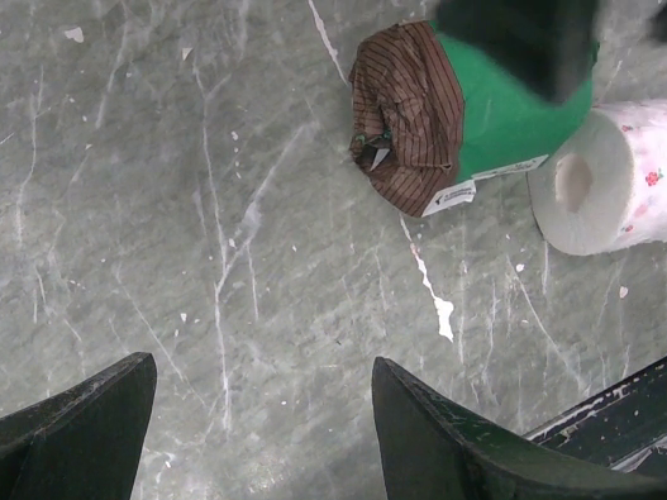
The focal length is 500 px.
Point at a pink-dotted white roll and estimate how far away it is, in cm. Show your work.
Pixel: (610, 193)
Edges: (605, 105), (619, 248)
Apparent size = sqrt((619 - 605)^2 + (248 - 105)^2) = 144 px
Physical size ≈ 10.5 cm
Distance from the camera = focal length * physical size / apparent size = 500 * 10.5 / 144 = 36.5 cm
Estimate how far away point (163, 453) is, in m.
0.37
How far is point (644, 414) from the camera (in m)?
0.45
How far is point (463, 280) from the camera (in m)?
0.42
